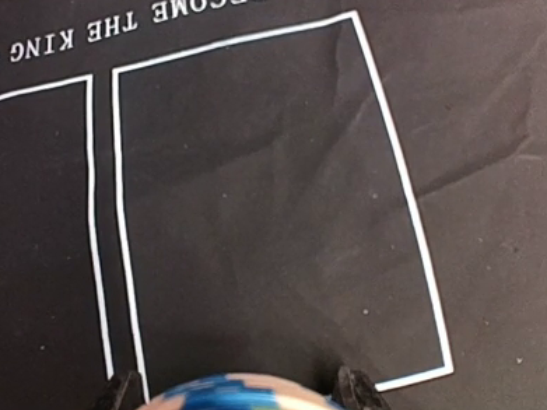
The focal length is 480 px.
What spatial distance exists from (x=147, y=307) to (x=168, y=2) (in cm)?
8.7

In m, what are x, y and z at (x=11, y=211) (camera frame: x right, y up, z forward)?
(-0.070, -0.003, 0.115)

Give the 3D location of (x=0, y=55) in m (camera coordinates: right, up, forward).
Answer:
(-0.087, 0.046, 0.129)

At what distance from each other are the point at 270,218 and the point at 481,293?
0.173ft

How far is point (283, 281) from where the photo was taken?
107 mm

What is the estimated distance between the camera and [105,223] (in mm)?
113

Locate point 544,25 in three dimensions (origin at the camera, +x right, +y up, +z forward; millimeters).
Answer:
(82, 50, 119)

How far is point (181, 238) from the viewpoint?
11.1cm

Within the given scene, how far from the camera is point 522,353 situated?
9.8 centimetres

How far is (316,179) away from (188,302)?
0.042 metres

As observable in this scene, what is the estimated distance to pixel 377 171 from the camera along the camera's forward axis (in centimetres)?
11.3

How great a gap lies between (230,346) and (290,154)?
0.156 feet

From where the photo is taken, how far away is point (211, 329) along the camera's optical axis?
105 millimetres

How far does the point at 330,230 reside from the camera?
11.0cm

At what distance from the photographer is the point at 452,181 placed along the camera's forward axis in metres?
0.110

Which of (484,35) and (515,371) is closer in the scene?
(515,371)

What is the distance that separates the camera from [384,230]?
109 millimetres

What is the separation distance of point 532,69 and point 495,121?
21 millimetres

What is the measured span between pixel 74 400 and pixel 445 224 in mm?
97
